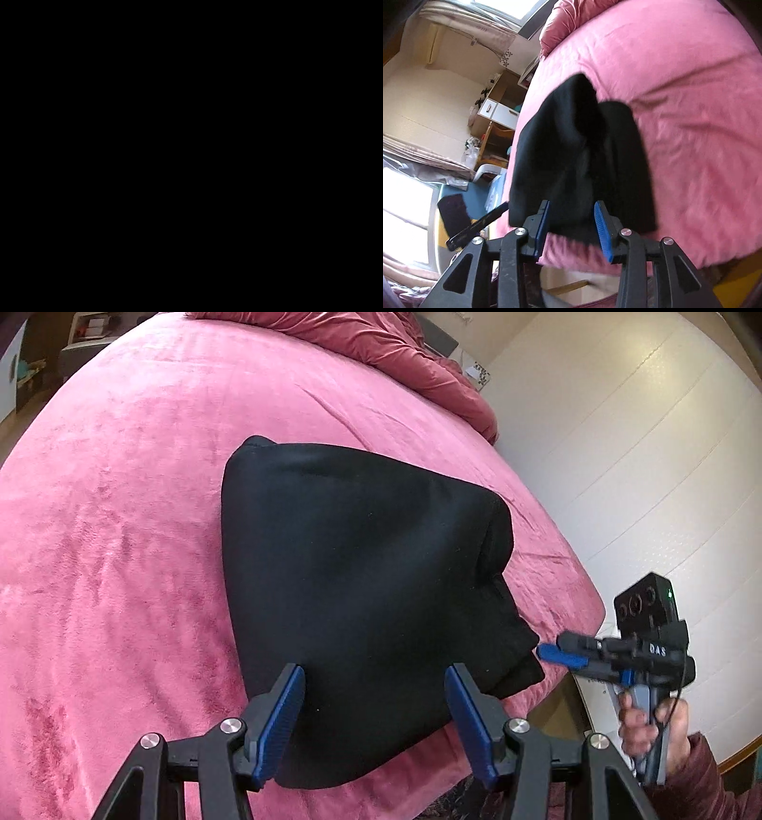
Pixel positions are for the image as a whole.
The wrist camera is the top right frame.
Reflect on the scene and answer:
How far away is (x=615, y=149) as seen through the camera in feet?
0.60

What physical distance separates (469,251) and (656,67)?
338mm

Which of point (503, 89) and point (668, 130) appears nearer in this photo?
point (668, 130)

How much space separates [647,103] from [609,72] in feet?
0.50

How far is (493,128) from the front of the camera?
1482 mm

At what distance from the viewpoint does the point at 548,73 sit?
0.62m

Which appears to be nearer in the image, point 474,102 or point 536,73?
point 536,73

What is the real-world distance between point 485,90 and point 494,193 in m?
1.76

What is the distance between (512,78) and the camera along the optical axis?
187.6 centimetres

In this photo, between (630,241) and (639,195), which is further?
(639,195)

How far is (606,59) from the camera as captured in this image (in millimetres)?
309

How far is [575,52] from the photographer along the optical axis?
489 mm

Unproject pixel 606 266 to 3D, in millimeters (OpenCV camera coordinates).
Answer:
(46, 136, 158)

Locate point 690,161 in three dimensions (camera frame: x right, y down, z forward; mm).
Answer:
(138, -4, 129)

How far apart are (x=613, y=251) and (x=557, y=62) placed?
78.3cm

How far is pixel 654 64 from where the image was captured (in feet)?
0.64

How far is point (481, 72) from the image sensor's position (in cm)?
172.3
